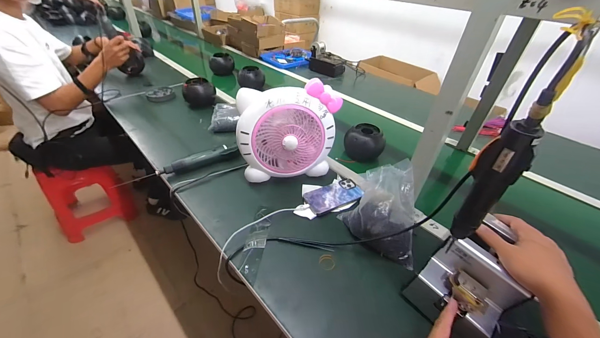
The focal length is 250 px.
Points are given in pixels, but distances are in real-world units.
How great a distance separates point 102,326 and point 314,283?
1108 millimetres

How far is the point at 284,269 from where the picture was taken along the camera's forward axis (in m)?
0.534

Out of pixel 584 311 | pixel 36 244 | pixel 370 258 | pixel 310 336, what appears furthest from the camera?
pixel 36 244

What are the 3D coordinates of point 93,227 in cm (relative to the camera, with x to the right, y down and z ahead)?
(-116.4, 33.0, 143.2)

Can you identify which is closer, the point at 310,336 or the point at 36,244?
the point at 310,336

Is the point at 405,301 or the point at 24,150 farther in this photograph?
the point at 24,150

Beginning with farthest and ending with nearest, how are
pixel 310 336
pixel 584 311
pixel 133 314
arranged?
1. pixel 133 314
2. pixel 310 336
3. pixel 584 311

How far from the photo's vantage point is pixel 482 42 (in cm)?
40.1

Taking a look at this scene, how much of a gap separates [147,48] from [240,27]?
1.896ft

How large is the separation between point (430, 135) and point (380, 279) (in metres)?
0.313

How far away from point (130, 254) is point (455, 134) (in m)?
1.652

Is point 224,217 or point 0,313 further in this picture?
point 0,313

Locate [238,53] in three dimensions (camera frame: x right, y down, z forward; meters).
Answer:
(-0.414, -0.770, 1.702)

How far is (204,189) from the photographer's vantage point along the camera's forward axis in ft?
2.370

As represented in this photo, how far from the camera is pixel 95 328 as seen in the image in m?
1.061

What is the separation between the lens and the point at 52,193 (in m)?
1.308

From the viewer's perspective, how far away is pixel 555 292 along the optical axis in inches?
13.24

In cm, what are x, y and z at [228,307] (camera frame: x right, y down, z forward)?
(-31.7, 61.3, 112.5)

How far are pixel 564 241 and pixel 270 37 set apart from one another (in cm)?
162.0

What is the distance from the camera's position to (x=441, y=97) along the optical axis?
483 mm

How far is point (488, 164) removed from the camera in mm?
301

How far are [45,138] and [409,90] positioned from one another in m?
1.640

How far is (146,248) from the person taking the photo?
4.694 ft
